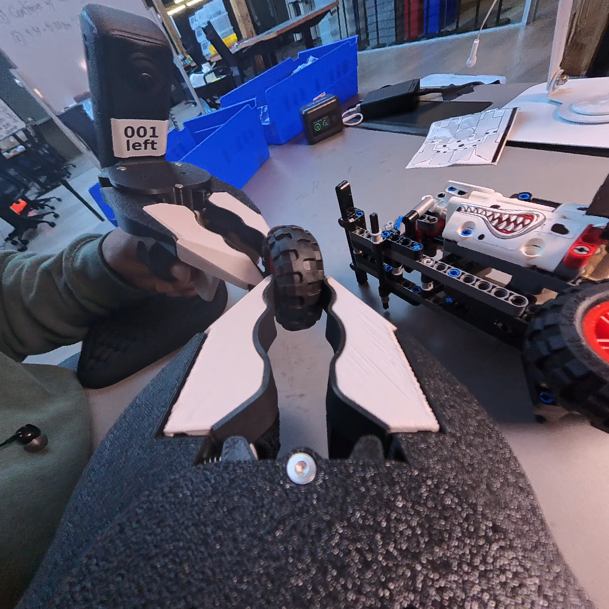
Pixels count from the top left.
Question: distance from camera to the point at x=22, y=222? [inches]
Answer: Maybe 136.5in.

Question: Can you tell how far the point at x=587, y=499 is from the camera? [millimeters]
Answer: Roughly 123mm.

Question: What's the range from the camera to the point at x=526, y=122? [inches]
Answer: Looks like 12.9in.

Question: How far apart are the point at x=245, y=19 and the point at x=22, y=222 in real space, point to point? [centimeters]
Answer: Close to 460.4cm.

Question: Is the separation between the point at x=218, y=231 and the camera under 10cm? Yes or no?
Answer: no

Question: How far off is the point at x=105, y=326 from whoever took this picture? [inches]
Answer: Roughly 12.2in from the viewpoint.

